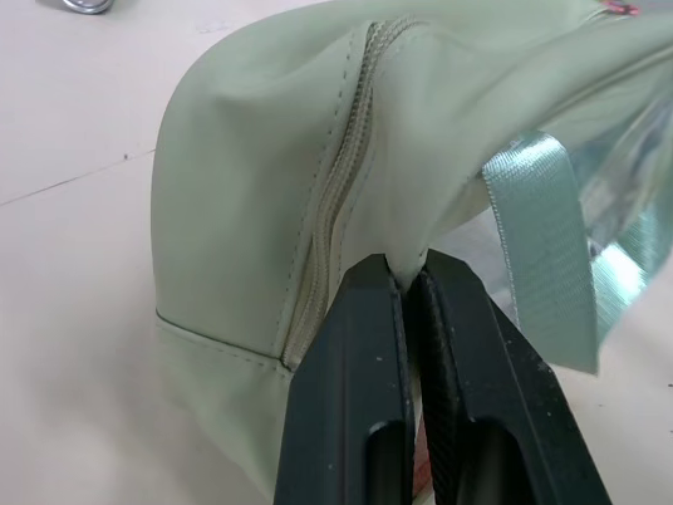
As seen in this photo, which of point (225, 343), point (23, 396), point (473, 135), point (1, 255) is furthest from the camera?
point (1, 255)

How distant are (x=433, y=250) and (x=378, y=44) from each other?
1.76 inches

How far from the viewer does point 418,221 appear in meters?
0.086

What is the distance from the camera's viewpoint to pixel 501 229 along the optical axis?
9.6 cm

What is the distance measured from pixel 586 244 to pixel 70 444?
0.587 ft

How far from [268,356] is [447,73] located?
79mm

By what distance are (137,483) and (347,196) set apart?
13.3 centimetres

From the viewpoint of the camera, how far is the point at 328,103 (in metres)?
0.103

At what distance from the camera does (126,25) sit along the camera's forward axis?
1.386 ft

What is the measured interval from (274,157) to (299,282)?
0.030m

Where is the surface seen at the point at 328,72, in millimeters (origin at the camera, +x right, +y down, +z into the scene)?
(-2, -38, 103)

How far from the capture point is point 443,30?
0.111 metres

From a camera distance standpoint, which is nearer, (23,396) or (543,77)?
(543,77)

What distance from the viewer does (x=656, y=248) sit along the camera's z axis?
20.3 cm

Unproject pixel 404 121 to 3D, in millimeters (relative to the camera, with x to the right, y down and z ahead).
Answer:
(13, -25, 92)

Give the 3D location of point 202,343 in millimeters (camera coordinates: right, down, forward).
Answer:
(-35, 24, 135)

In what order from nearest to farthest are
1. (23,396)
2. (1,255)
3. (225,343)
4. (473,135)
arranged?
(473,135) → (225,343) → (23,396) → (1,255)

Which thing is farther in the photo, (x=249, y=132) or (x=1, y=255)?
(x=1, y=255)

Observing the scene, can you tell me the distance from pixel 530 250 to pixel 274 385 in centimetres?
7.0

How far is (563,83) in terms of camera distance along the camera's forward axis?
0.097 metres

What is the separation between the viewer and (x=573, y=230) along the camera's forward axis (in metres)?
0.104

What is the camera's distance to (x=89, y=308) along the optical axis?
22.0 centimetres

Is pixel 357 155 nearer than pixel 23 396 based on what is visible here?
Yes
